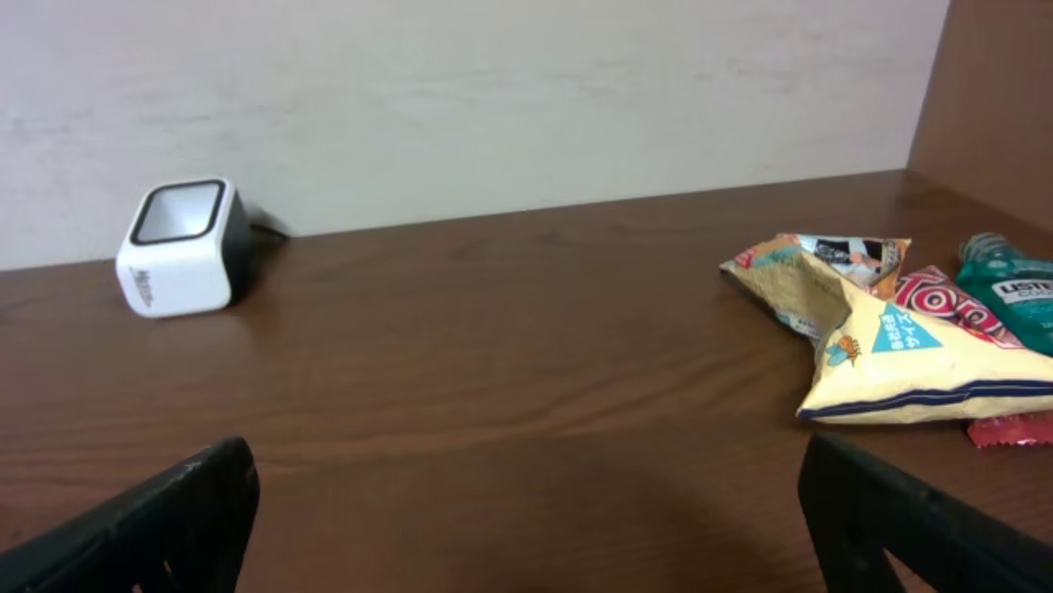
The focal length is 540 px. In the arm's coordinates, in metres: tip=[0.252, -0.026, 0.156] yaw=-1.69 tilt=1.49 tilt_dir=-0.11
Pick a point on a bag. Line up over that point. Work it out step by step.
Bag: at (872, 330)
Where the gripper would land: below the image
Error right in the image ≈ 0.177 m
Error up in the image ≈ 0.171 m
Image right, in the arm's axes = (cos(yaw), sin(yaw)) = (cos(-1.69), sin(-1.69)) = (-0.119, -0.993)
Image up, in the arm's axes = (-sin(yaw), cos(yaw)) = (0.993, -0.119)
Move = error right · image right + error up · image up = 0.177 · (-0.119, -0.993) + 0.171 · (0.993, -0.119) = (0.149, -0.196) m
Goal = tip + move = (0.252, -0.026) + (0.149, -0.196) = (0.401, -0.222) m
Length of the move = √(0.149² + (-0.196)²) = 0.246 m
Lined up before the move (within 0.02 m)? 0.246 ≥ 0.02, so no
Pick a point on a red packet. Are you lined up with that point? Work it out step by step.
Red packet: at (1012, 432)
Where the gripper would land: below the image
Error right in the image ≈ 0.250 m
Error up in the image ≈ 0.149 m
Image right, in the arm's axes = (cos(yaw), sin(yaw)) = (cos(-1.69), sin(-1.69)) = (-0.119, -0.993)
Image up, in the arm's axes = (-sin(yaw), cos(yaw)) = (0.993, -0.119)
Move = error right · image right + error up · image up = 0.250 · (-0.119, -0.993) + 0.149 · (0.993, -0.119) = (0.118, -0.266) m
Goal = tip + move = (0.252, -0.026) + (0.118, -0.266) = (0.370, -0.292) m
Length of the move = √(0.118² + (-0.266)²) = 0.291 m
Lined up (within 0.02 m)? 0.291 ≥ 0.02, so no
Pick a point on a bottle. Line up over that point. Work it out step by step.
Bottle: at (1012, 289)
Where the gripper would land: below the image
Error right in the image ≈ 0.325 m
Error up in the image ≈ 0.254 m
Image right, in the arm's axes = (cos(yaw), sin(yaw)) = (cos(-1.69), sin(-1.69)) = (-0.119, -0.993)
Image up, in the arm's axes = (-sin(yaw), cos(yaw)) = (0.993, -0.119)
Move = error right · image right + error up · image up = 0.325 · (-0.119, -0.993) + 0.254 · (0.993, -0.119) = (0.214, -0.353) m
Goal = tip + move = (0.252, -0.026) + (0.214, -0.353) = (0.466, -0.379) m
Length of the move = √(0.214² + (-0.353)²) = 0.413 m
Lined up before the move (within 0.02 m)? 0.413 ≥ 0.02, so no
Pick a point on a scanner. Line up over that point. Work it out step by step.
Scanner: at (181, 249)
Where the gripper would land: below the image
Error right in the image ≈ -0.283 m
Error up in the image ≈ 0.322 m
Image right, in the arm's axes = (cos(yaw), sin(yaw)) = (cos(-1.69), sin(-1.69)) = (-0.119, -0.993)
Image up, in the arm's axes = (-sin(yaw), cos(yaw)) = (0.993, -0.119)
Move = error right · image right + error up · image up = -0.283 · (-0.119, -0.993) + 0.322 · (0.993, -0.119) = (0.353, 0.243) m
Goal = tip + move = (0.252, -0.026) + (0.353, 0.243) = (0.605, 0.217) m
Length of the move = √(0.353² + 0.243²) = 0.429 m
Lined up before the move (within 0.02 m)? 0.429 ≥ 0.02, so no
